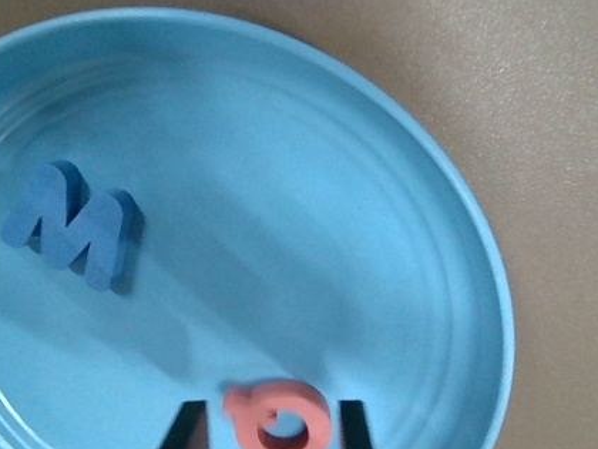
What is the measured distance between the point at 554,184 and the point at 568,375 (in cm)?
6.5

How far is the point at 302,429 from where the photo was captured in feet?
0.607

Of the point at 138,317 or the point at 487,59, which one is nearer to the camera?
the point at 487,59

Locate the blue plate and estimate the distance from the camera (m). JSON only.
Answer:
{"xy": [463, 238], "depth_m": 0.148}

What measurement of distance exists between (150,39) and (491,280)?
0.108 metres

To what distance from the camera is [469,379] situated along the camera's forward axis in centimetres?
16.5

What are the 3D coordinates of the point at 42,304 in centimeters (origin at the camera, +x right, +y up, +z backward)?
(-8.5, -2.6, -18.3)

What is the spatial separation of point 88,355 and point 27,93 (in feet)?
0.288

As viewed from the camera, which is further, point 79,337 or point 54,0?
point 79,337

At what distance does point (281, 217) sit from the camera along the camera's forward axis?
16.6 centimetres

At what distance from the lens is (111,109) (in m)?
0.159

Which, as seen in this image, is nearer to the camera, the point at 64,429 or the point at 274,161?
the point at 274,161

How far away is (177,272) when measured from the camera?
6.90 inches

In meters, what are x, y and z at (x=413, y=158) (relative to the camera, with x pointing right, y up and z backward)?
(0.030, 0.017, -0.143)

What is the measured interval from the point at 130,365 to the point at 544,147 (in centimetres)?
14.9

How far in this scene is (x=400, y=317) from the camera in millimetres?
171

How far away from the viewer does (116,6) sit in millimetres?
154

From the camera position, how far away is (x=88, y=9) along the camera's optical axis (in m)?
0.155
